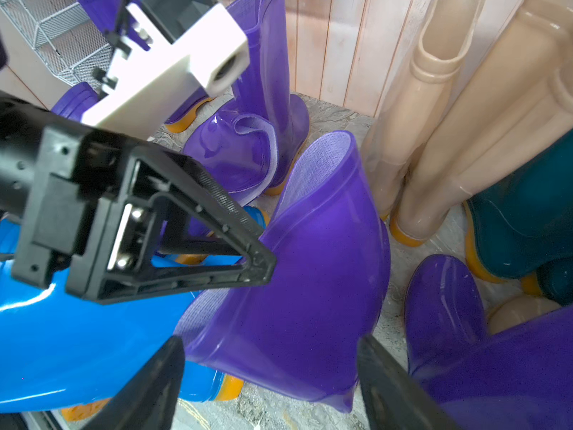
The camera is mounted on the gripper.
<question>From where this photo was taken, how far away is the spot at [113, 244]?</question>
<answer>94 mm.</answer>
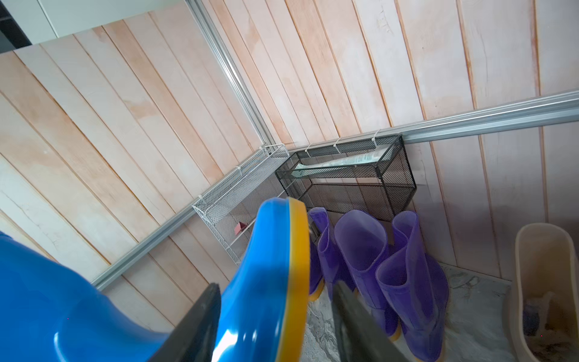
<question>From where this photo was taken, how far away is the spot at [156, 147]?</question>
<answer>603 mm.</answer>
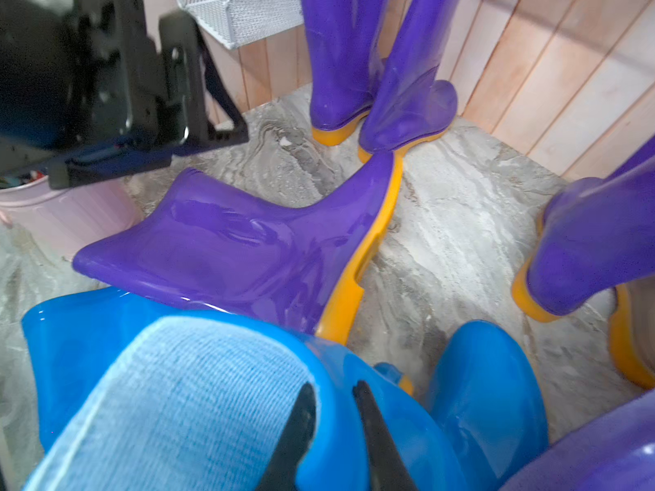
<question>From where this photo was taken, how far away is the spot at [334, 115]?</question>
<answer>413 mm.</answer>
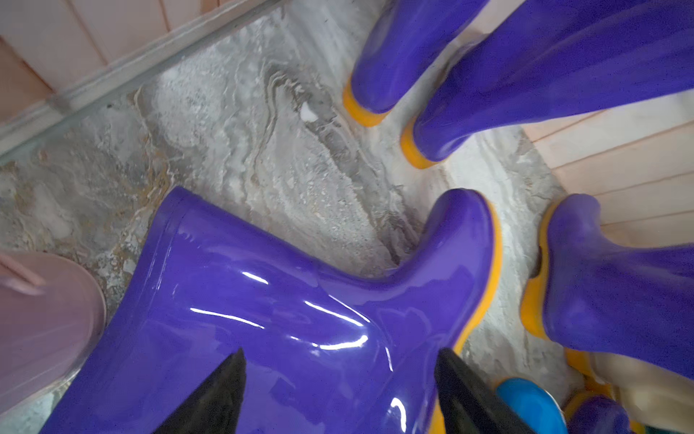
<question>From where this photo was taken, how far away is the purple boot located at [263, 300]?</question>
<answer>183 mm.</answer>
